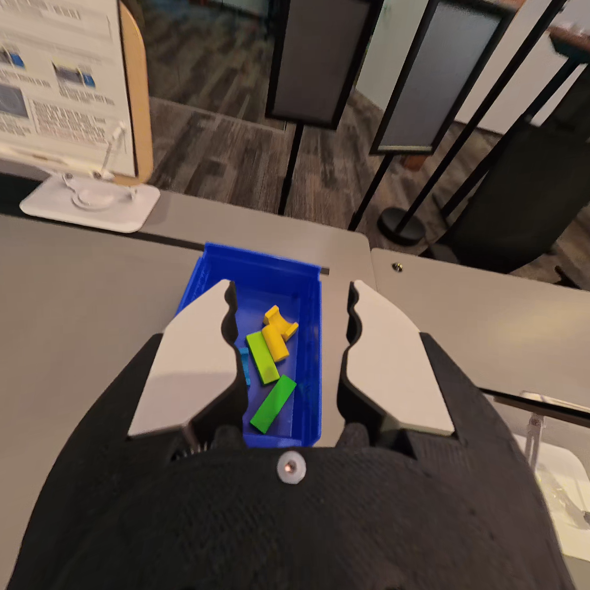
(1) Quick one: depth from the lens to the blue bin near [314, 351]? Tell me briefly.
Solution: Its depth is about 38.2 cm.
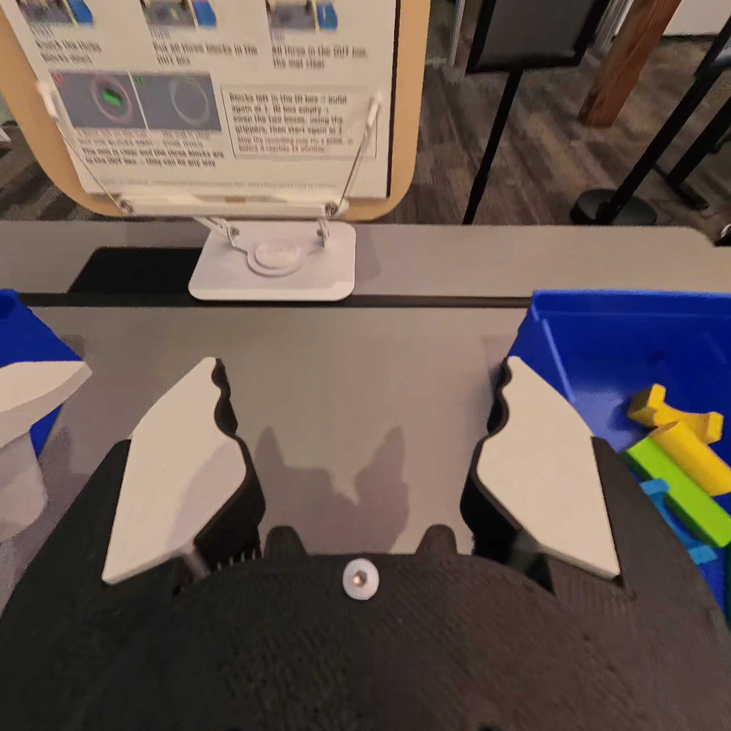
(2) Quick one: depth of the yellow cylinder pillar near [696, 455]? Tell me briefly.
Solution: Its depth is about 27.3 cm.
